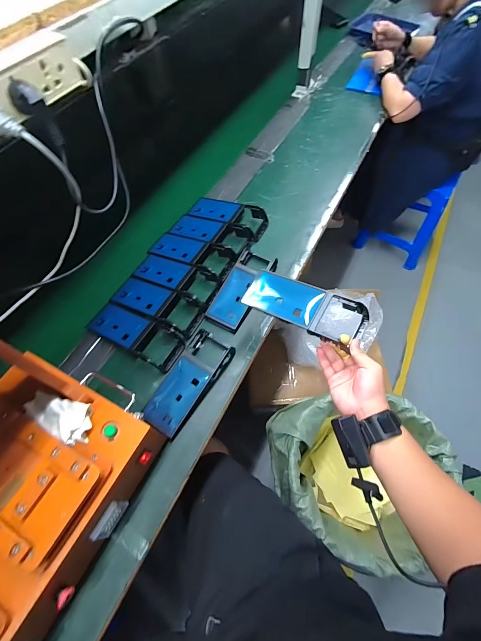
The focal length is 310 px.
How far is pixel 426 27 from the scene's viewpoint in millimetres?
1474

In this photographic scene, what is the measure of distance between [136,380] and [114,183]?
368mm

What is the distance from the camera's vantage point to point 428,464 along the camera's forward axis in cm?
41.0

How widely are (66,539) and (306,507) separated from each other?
21.59 inches

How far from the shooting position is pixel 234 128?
107.8 cm

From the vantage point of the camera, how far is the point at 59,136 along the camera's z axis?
401 millimetres

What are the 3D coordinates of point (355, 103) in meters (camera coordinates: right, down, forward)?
(0.414, -0.782, 1.112)

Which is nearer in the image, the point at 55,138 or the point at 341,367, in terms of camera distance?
the point at 55,138

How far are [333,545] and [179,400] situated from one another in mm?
497

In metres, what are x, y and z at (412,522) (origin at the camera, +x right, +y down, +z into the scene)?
(0.223, 0.262, 0.400)

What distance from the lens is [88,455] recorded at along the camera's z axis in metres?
0.423

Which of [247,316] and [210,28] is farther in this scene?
[210,28]

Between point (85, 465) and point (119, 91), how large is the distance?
174.2 cm

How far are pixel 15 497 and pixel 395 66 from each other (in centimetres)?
165.0

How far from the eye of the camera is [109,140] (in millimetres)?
480

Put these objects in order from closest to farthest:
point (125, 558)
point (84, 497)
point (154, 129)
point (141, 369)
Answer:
point (84, 497), point (125, 558), point (141, 369), point (154, 129)

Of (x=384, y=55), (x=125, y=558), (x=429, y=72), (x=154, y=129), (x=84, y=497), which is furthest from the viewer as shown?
(x=154, y=129)

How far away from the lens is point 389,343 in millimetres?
1812

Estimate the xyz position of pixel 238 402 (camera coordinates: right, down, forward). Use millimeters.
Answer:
(-8, 290, 1089)

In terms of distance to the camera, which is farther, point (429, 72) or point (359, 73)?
point (359, 73)

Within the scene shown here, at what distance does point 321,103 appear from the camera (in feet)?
3.700

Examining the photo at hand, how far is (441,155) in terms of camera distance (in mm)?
1233

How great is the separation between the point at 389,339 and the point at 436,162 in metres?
0.944
